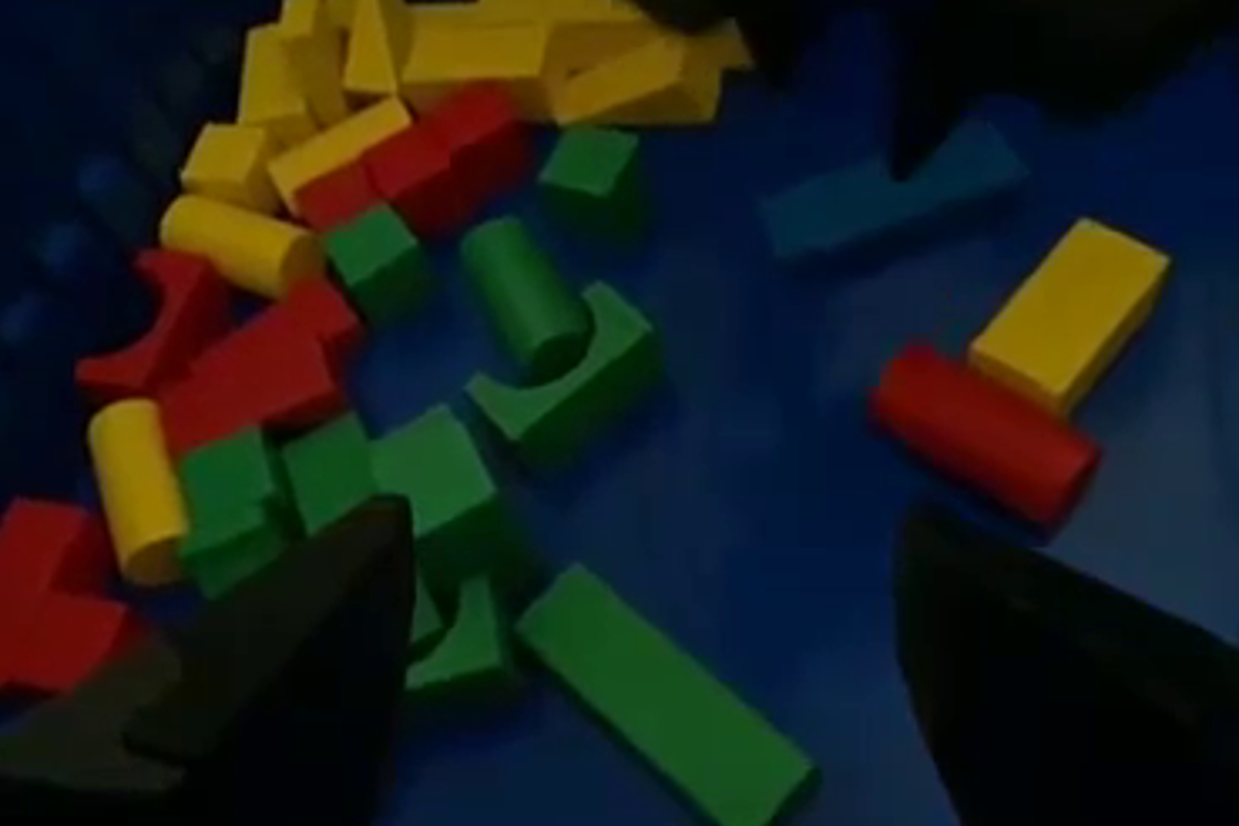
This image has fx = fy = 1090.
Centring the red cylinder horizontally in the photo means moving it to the left.
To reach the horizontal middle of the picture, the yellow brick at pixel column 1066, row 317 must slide left.
